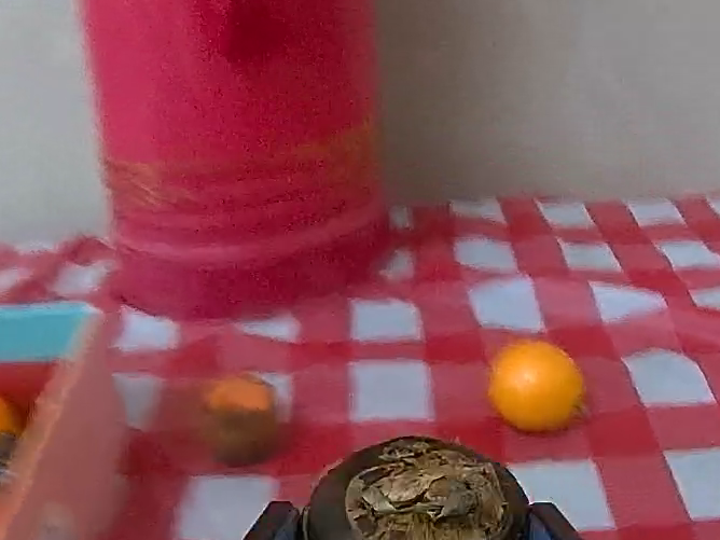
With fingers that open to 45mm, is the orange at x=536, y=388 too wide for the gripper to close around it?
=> no
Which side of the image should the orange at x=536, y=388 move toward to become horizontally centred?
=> left
